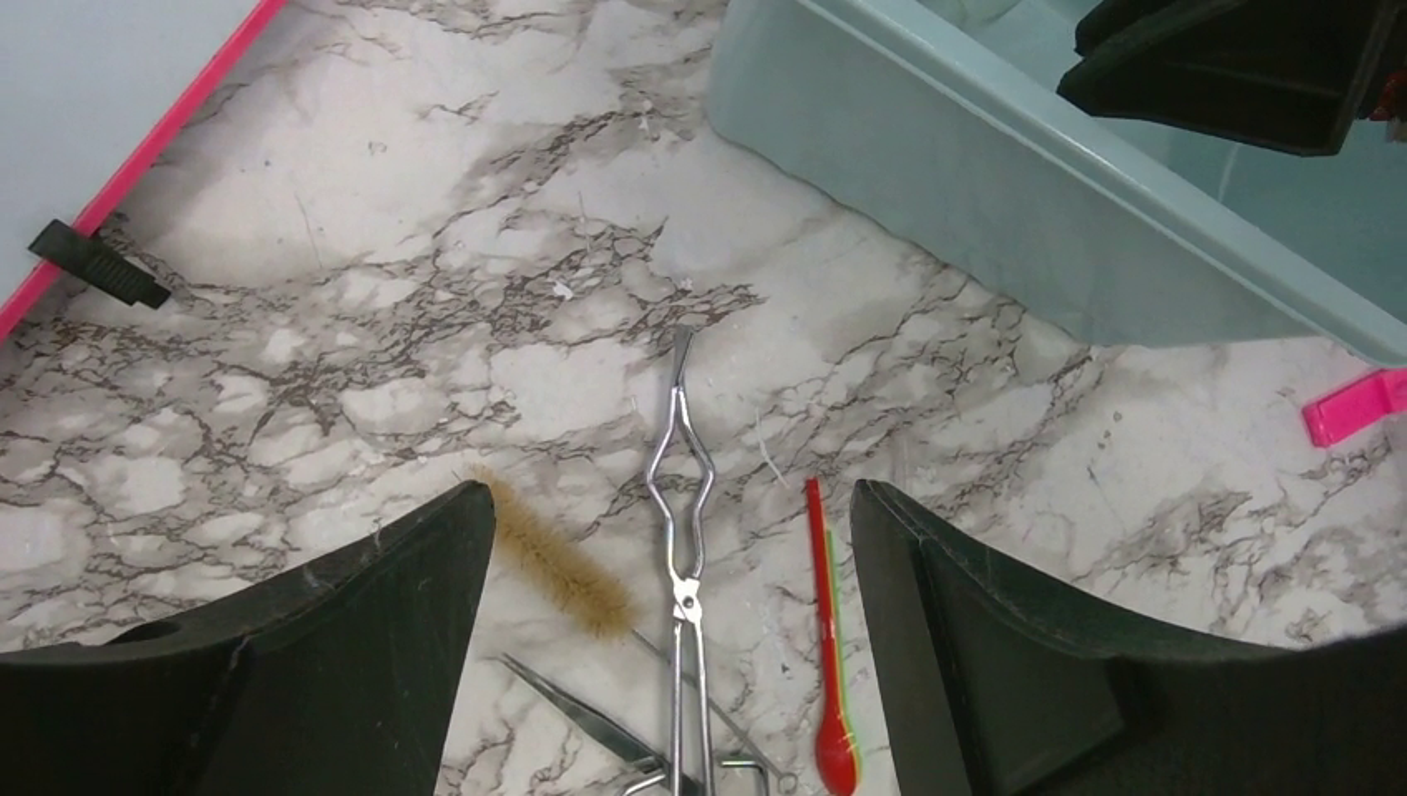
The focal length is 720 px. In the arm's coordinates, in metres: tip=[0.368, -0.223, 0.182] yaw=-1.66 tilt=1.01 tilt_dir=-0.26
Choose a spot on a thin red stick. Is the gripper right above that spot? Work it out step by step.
Thin red stick: pixel (828, 630)
Where the gripper would land: (590, 492)
Offset right in the image ≈ 0.109 m
Offset up in the image ≈ -0.065 m
Image right, in the arm's axes = (cos(yaw), sin(yaw)) = (cos(-1.66), sin(-1.66)) = (-0.089, -0.996)
Image up, in the arm's axes = (-sin(yaw), cos(yaw)) = (0.996, -0.089)
Move = offset right * image right + offset up * image up = 0.109 * (-0.089, -0.996) + (-0.065) * (0.996, -0.089) = (-0.074, -0.103) m
Goal = tip + move = (0.368, -0.223) + (-0.074, -0.103) = (0.294, -0.326) m
Distance to move = sqrt((-0.074)^2 + (-0.103)^2) = 0.127 m
Lined up (within 0.02 m)? 0.127 >= 0.02, so no
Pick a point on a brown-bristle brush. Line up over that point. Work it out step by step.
Brown-bristle brush: pixel (550, 556)
Where the gripper would land: (590, 492)
Offset right in the image ≈ -0.017 m
Offset up in the image ≈ -0.027 m
Image right, in the arm's axes = (cos(yaw), sin(yaw)) = (cos(-1.66), sin(-1.66)) = (-0.089, -0.996)
Image up, in the arm's axes = (-sin(yaw), cos(yaw)) = (0.996, -0.089)
Move = offset right * image right + offset up * image up = -0.017 * (-0.089, -0.996) + (-0.027) * (0.996, -0.089) = (-0.025, 0.019) m
Goal = tip + move = (0.368, -0.223) + (-0.025, 0.019) = (0.343, -0.204) m
Distance to move = sqrt((-0.025)^2 + 0.019^2) = 0.031 m
Already lined up (within 0.02 m)? 0.031 >= 0.02, so no
